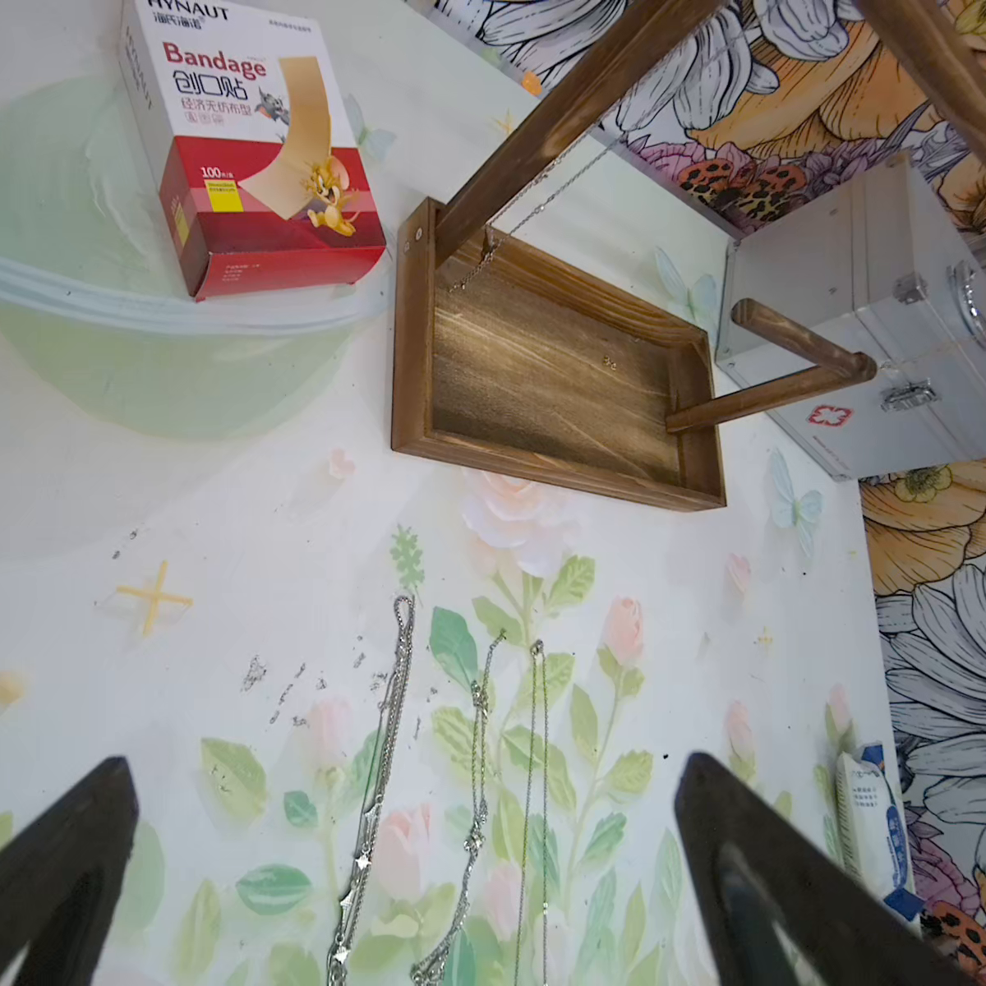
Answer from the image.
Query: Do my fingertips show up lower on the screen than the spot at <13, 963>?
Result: Nope.
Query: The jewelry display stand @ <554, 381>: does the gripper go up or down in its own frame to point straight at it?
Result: To aim directly at the jewelry display stand @ <554, 381>, the end effector must shift, in its own frame, down.
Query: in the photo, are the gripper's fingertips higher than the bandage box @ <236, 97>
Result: Nope.
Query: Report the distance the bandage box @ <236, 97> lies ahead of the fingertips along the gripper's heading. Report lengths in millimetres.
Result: Along where the gripper points, the separation between its tips and the bandage box @ <236, 97> is 272 millimetres.
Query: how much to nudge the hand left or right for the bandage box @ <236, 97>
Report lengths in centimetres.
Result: The lateral move that lines the hand up with the bandage box @ <236, 97> is 9.0 centimetres left.
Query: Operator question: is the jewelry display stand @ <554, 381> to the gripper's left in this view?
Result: nope
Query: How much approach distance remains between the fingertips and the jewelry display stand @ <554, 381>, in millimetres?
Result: Along the tool axis, the jewelry display stand @ <554, 381> sits beyond the tool tip by 353 millimetres.
